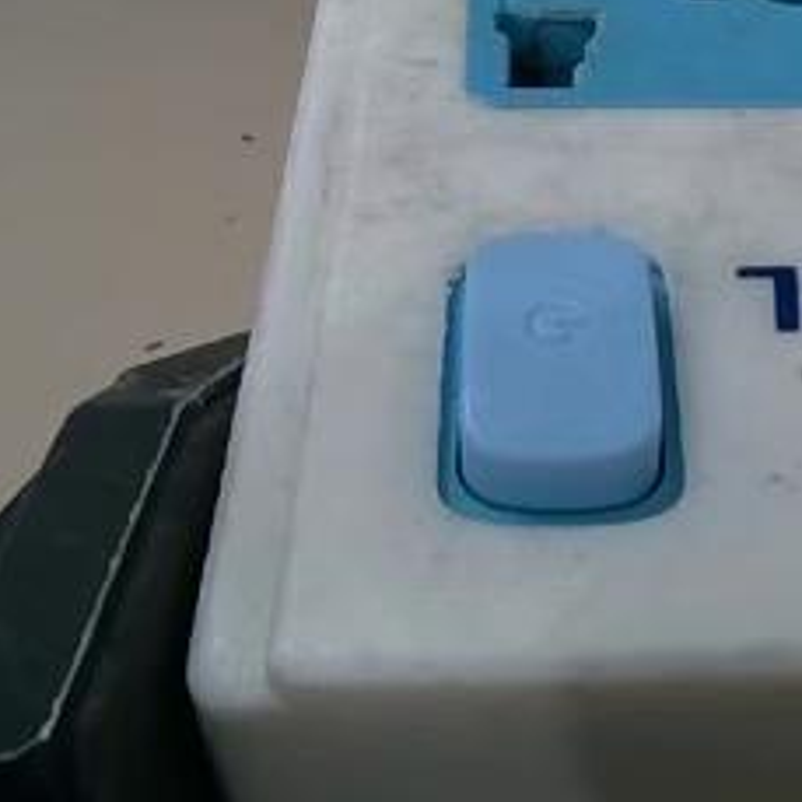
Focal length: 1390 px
Prompt: If I pad the canvas so the switch ends up centred, which side needs no padding, right or left?
Response: left

Prompt: Which way should the gripper drift, right or left, to steer clear of the power strip?
Response: left

